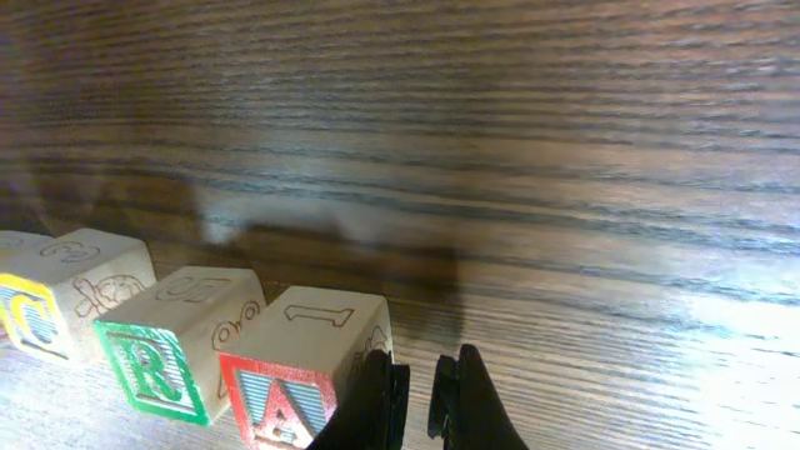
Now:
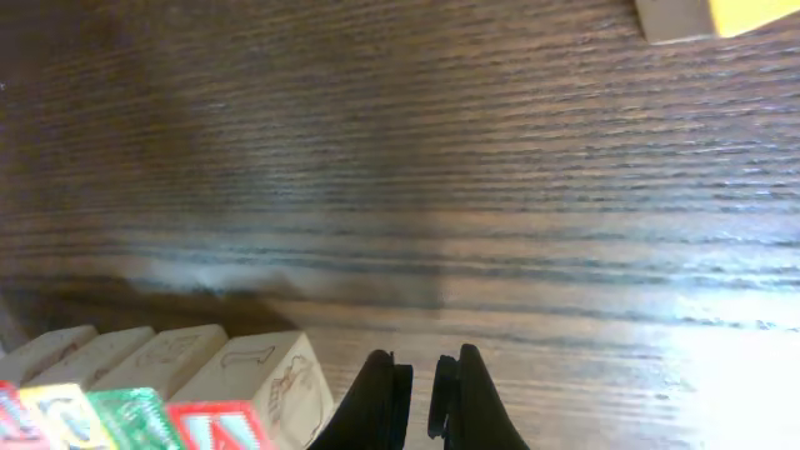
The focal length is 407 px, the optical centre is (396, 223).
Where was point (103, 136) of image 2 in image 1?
[139, 29]
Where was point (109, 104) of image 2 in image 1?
out of view
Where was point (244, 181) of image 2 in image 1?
[301, 91]
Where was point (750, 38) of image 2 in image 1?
out of view
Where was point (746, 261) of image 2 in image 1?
out of view
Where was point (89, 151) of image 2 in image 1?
[122, 48]
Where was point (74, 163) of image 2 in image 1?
[105, 61]
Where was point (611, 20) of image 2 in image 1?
out of view
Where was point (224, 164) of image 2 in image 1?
[279, 68]
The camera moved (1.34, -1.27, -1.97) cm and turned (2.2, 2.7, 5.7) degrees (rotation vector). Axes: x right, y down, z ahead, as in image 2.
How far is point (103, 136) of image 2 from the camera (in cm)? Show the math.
Match in image 1: (139, 29)
Lens distortion: small
With the camera's turn undone = (139, 29) rotated by (-2.2, -2.7, -5.7) degrees = (98, 70)
Shift in y = 70 - 136 = -66 px
Pixels from centre = 70 - 223 = -153 px
Depth = (focal length * move down - pixels from centre * move ahead) / shift = (407 * (-1.27) - (-153) * (-1.97)) / (-66) = (-516.89 - 301.41) / (-66) = -818.3 / (-66) = 12.4 cm
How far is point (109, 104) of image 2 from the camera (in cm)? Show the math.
Match in image 1: out of view, so can't triangulate
Depth by eye: about 11.6 cm
